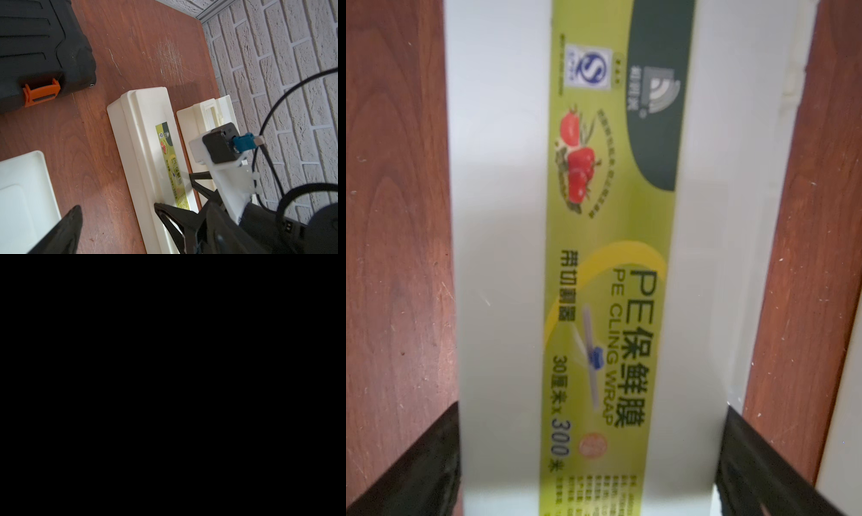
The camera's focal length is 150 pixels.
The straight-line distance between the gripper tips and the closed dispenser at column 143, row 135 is 135mm.
